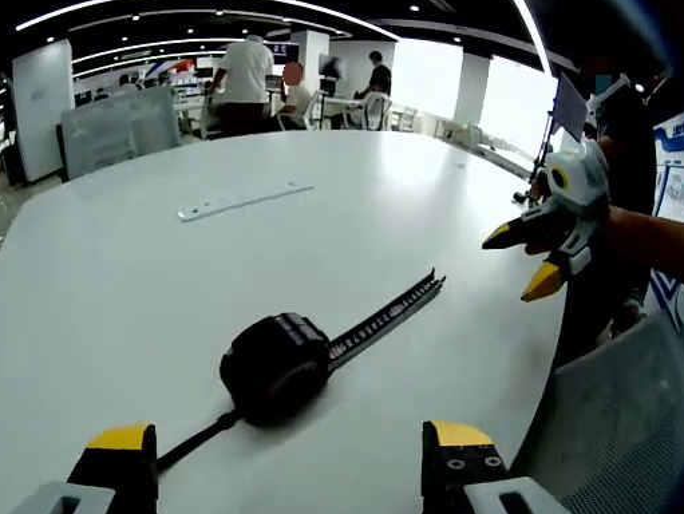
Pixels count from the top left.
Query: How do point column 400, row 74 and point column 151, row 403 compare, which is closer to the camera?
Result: point column 151, row 403
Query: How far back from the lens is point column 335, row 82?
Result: around 426.7 cm
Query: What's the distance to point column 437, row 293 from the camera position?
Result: around 37.8 cm
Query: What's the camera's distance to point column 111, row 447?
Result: around 5.6 cm
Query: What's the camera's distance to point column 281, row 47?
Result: around 303.6 cm
